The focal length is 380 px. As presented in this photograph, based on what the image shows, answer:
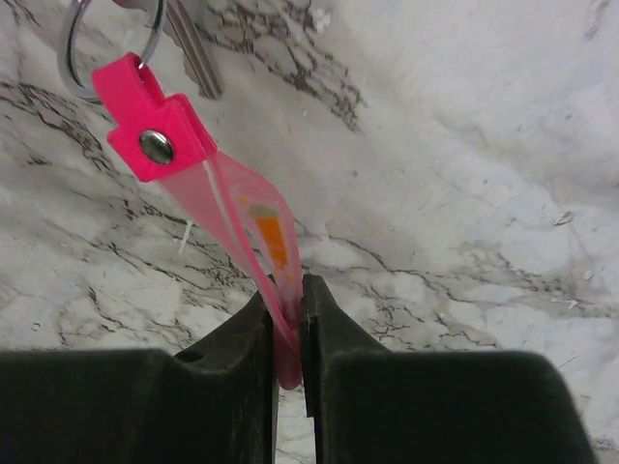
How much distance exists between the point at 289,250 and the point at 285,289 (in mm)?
12

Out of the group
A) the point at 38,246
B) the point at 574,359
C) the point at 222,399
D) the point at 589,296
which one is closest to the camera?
the point at 222,399

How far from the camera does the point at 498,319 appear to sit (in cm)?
19.7

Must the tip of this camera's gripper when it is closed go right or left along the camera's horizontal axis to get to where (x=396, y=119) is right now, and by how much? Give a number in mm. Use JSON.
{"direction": "right", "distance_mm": 37}

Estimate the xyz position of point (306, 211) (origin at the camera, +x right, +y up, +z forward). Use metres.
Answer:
(-0.002, 0.009, 0.153)

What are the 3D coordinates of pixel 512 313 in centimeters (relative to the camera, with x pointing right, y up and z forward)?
(10.4, -4.1, 19.5)

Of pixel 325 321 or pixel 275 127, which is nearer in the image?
pixel 325 321

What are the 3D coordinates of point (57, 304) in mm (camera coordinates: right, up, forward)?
(-115, -32, 171)

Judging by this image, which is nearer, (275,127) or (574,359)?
(275,127)

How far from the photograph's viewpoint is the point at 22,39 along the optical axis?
113 mm

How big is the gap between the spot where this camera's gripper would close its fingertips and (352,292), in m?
0.04

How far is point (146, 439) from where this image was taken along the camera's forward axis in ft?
0.10

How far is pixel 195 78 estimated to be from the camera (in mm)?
123

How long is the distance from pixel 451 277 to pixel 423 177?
5.7 centimetres

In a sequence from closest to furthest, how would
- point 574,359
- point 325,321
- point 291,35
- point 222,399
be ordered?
point 222,399 < point 325,321 < point 291,35 < point 574,359

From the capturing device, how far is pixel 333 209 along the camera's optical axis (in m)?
0.15

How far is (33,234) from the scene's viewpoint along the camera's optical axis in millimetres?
150

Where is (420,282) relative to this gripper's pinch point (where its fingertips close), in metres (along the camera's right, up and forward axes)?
(0.058, -0.005, 0.029)

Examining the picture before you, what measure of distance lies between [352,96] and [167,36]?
61 millimetres

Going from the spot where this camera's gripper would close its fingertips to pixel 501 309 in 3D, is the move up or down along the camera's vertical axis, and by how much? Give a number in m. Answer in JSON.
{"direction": "down", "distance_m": 0.021}

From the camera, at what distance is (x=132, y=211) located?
0.15 meters

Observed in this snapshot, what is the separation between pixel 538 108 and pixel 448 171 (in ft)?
0.12

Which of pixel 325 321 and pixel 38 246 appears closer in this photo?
pixel 325 321

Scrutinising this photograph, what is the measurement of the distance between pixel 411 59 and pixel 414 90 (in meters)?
0.01

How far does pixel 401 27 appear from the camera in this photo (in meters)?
0.12

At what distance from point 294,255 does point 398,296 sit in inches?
3.18

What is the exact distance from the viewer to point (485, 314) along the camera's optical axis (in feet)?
0.64
